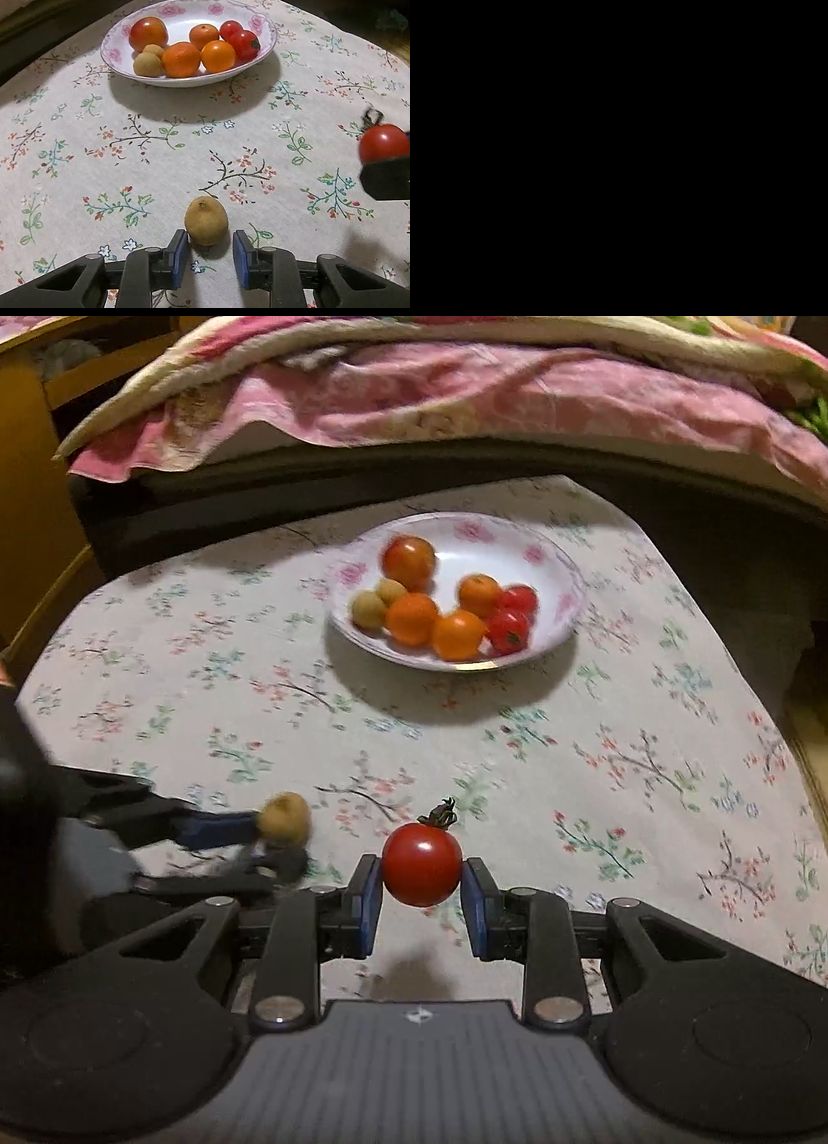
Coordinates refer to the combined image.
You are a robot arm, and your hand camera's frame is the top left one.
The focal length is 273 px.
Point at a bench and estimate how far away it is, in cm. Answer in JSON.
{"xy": [67, 155], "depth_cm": 20.9}
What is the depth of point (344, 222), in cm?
17.5
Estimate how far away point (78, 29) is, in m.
0.300
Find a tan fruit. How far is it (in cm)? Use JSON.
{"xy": [206, 226], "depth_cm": 15.1}
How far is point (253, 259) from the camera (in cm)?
10.7
